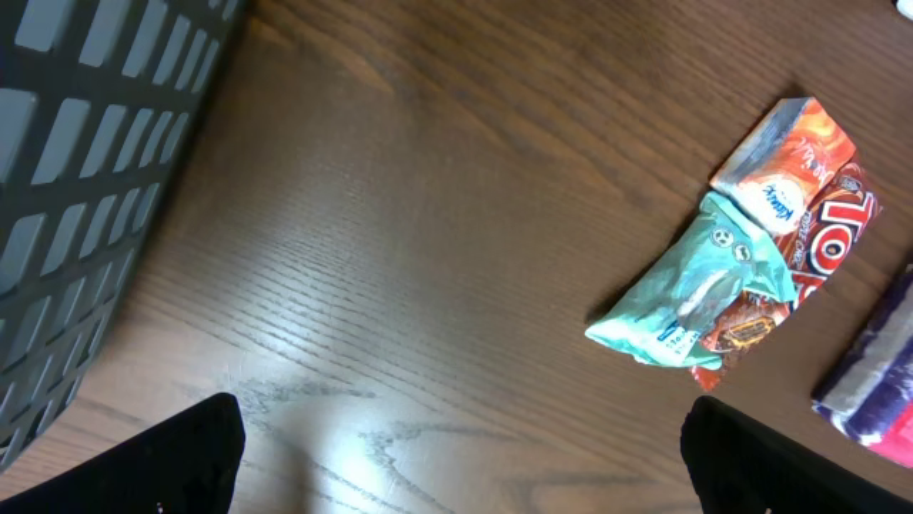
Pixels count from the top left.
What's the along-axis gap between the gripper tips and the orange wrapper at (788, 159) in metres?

Along where the gripper points, the separation between its tips and the orange wrapper at (788, 159) is 0.207 metres.

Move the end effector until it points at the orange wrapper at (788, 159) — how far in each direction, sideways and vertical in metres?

The end effector points straight at the orange wrapper at (788, 159) after shifting 0.201 metres right and 0.003 metres up.

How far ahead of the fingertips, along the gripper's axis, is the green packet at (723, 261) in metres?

Projected onto the approach axis, the distance from the fingertips to the green packet comes to 0.181 metres.

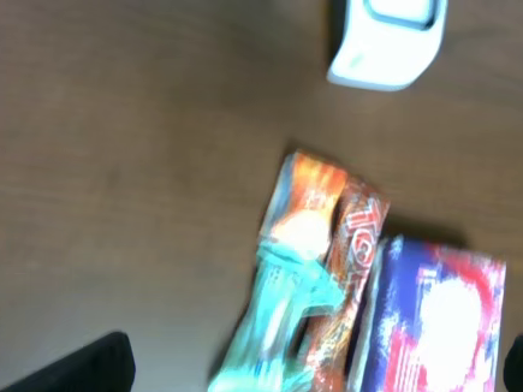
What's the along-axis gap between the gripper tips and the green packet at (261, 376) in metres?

Along where the gripper points, the separation between its tips and the green packet is 0.133 metres.

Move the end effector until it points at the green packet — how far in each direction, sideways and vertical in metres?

The end effector points straight at the green packet after shifting 0.039 metres left and 0.157 metres down.

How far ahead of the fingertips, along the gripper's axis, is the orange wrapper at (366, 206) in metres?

Projected onto the approach axis, the distance from the fingertips to the orange wrapper at (366, 206) comes to 0.248 metres.

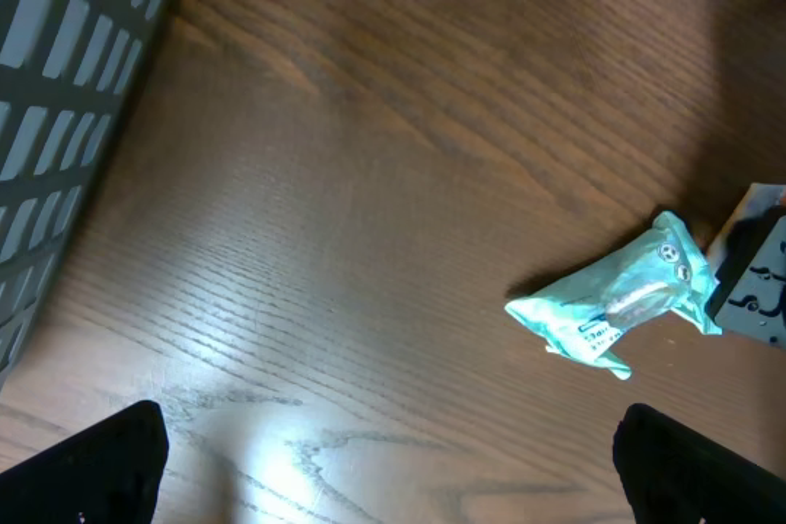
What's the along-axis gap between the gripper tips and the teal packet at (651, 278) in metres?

Along where the gripper points, the separation between its tips and the teal packet is 0.179 metres.

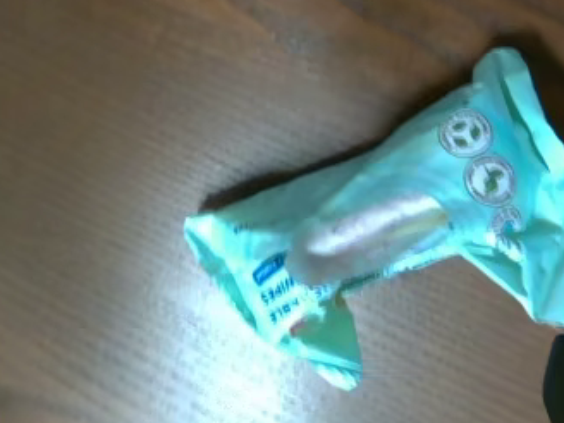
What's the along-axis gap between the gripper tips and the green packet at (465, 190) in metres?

Along where the gripper points, the separation between its tips and the green packet is 0.066 metres.

